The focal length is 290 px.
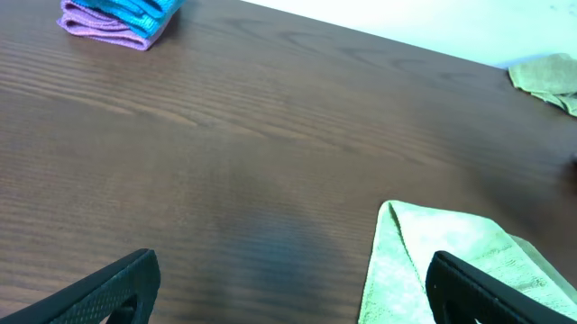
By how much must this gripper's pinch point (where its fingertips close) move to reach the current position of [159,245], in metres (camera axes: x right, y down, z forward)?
(-0.097, 0.028, 0.121)

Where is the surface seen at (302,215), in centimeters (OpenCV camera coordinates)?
(1.0, 4.8, 26.4)

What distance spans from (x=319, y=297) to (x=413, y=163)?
0.208m

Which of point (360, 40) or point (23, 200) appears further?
point (360, 40)

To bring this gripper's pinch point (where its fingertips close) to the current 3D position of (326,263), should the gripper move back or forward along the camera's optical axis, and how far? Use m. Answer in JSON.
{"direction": "forward", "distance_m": 0.144}

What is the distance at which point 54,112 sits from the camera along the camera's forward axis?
27.2 centimetres

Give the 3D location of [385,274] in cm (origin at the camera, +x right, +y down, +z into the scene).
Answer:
(7.9, 9.4, 24.4)

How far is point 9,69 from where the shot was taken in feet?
0.956

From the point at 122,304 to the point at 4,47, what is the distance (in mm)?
385

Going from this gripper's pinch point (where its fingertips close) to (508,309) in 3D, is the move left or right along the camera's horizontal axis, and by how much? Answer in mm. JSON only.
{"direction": "right", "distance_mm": 47}

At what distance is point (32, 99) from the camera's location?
274 mm

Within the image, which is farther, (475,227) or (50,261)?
(475,227)

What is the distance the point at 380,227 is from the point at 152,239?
0.645ft

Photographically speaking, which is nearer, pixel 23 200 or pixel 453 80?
pixel 23 200

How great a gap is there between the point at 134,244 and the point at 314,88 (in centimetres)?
29.0

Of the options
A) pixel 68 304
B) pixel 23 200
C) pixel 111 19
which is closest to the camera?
pixel 68 304

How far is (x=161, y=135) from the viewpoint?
28.5 centimetres

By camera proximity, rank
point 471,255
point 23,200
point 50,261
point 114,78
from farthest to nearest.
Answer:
point 114,78 > point 471,255 > point 23,200 > point 50,261

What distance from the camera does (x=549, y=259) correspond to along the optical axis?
0.302 meters

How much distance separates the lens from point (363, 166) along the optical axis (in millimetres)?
326

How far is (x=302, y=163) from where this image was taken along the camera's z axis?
30.6 centimetres

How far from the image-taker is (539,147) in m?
0.455

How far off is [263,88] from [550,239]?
1.228 feet

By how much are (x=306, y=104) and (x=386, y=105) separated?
126 millimetres

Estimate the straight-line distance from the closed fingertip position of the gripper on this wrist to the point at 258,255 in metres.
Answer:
0.142

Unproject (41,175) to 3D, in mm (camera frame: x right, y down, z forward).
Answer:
(-197, 10, 228)

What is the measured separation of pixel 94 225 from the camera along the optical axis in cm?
21.4
